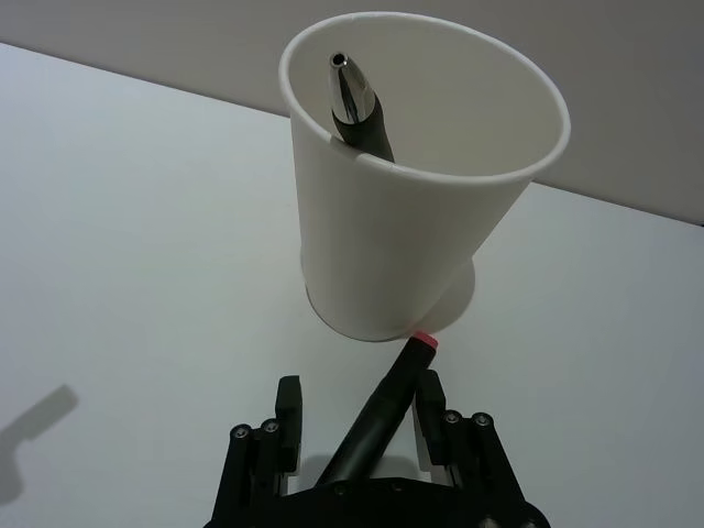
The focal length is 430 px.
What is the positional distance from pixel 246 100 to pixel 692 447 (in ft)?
1.084

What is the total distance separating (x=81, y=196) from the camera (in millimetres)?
246

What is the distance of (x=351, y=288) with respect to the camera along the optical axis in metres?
0.175

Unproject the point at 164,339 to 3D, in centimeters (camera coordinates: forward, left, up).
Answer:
(20.9, 8.9, -3.6)

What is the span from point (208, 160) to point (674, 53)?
26.2cm

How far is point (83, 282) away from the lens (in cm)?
21.9

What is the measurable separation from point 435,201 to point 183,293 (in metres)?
0.154

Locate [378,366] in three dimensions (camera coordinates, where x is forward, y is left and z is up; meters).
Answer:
(0.215, -0.015, -0.051)

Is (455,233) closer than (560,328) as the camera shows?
Yes

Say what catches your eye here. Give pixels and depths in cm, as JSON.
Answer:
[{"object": "plain white paper cup", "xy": [386, 242], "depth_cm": 13.9}, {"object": "white counter", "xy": [132, 220], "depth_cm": 24.1}]

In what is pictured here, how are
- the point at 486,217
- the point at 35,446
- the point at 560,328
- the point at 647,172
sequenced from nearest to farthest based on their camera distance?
1. the point at 486,217
2. the point at 35,446
3. the point at 560,328
4. the point at 647,172

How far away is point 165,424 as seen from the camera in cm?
18.9

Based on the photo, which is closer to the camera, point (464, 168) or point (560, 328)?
point (464, 168)

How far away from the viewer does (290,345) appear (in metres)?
0.215

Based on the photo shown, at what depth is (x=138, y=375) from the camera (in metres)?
0.199

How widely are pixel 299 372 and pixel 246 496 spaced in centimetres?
8.4

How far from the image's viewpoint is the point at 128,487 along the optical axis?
175 millimetres

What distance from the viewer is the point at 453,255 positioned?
0.502 ft
